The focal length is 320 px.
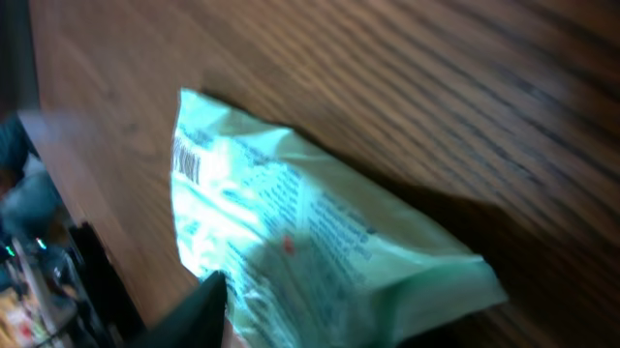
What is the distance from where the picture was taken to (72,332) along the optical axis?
0.31 m

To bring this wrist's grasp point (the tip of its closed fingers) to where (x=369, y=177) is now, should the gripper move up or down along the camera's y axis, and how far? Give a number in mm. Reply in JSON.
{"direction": "up", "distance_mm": 33}

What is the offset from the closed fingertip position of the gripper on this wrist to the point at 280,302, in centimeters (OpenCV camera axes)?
(-0.8, 0.4, -0.1)

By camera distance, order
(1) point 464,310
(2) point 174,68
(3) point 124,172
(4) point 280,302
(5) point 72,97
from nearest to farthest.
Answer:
(1) point 464,310 → (4) point 280,302 → (2) point 174,68 → (3) point 124,172 → (5) point 72,97

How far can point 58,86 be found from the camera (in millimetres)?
296

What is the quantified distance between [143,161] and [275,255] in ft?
0.48

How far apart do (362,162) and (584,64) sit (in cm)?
5.3

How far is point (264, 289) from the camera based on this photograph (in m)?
0.10

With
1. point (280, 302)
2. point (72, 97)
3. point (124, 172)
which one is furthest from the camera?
point (72, 97)

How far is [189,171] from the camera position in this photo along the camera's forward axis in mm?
124

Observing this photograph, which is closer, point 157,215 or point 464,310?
point 464,310

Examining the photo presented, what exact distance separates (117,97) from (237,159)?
15.1cm

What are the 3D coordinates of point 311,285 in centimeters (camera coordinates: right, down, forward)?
(0.1, 3.1, 8.5)

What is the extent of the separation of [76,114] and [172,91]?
0.19 metres

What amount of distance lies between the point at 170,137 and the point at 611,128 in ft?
0.57

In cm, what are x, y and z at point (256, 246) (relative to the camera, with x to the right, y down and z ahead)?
(-1.6, 2.4, 9.9)

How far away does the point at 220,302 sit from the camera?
0.08 m

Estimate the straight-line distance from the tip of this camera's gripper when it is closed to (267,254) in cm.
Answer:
1.5

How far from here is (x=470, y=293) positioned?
6.7 cm

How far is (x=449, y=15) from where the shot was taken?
0.229 feet

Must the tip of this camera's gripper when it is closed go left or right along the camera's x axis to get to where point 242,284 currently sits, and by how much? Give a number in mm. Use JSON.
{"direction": "left", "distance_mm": 21}

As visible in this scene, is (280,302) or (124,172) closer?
(280,302)

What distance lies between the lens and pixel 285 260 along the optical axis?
91 mm

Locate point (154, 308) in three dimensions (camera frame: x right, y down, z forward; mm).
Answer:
(-127, 114, 260)

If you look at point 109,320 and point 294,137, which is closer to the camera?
point 294,137

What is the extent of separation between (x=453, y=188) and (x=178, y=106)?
133 millimetres

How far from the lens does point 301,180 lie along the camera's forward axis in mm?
86
